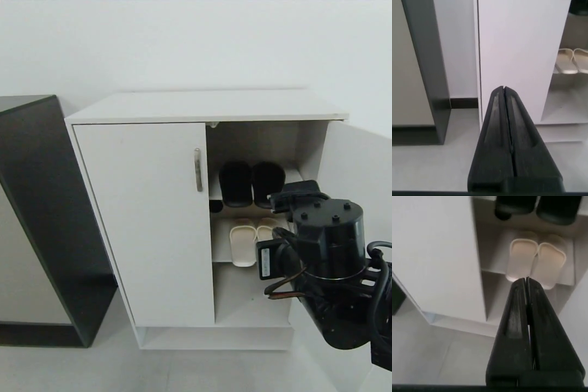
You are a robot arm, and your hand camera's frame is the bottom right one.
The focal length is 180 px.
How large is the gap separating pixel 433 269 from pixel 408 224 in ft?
0.499

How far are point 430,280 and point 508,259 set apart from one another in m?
0.262

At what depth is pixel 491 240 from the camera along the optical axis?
2.051 feet

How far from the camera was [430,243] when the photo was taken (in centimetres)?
46.7

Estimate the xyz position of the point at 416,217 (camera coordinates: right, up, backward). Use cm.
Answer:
(-16.0, 16.8, -41.2)

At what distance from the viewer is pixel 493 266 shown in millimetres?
581

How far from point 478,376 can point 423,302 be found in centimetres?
37.8

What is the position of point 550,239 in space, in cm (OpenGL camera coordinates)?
(20.3, 18.3, -57.3)

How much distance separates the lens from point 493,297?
2.485 ft

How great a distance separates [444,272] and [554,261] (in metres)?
0.342

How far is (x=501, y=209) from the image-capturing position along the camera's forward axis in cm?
35.1

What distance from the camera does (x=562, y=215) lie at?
0.324 m

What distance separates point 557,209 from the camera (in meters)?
0.328

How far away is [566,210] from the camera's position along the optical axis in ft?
1.069

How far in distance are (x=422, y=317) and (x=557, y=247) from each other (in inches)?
26.90

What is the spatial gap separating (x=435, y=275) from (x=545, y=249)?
0.360m

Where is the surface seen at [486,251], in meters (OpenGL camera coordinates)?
(-0.012, 0.143, -0.610)

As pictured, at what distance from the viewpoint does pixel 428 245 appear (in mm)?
476
